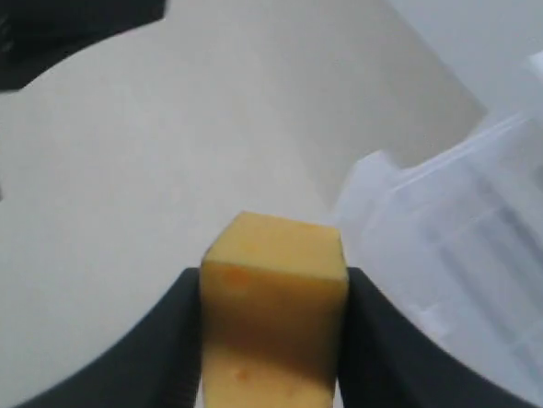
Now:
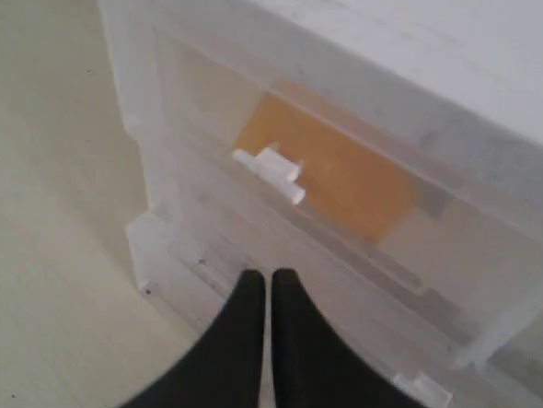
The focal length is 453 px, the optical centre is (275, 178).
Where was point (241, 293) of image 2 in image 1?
on the gripper
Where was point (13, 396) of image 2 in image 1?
hidden
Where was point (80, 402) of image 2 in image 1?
hidden
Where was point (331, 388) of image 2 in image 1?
on the gripper
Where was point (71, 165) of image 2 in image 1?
[306, 149]
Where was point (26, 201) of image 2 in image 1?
[276, 168]
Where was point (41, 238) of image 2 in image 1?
[287, 199]
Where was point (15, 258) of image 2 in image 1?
[270, 208]
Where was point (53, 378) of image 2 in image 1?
hidden
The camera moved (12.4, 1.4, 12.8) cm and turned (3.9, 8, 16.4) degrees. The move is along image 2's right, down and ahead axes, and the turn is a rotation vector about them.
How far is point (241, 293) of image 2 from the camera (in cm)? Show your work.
Match in image 1: it moves with the camera, so can't triangulate
Depth ≈ 9.9 cm
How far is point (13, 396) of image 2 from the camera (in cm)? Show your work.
Match in image 1: hidden, so can't triangulate
Depth ≈ 25.9 cm
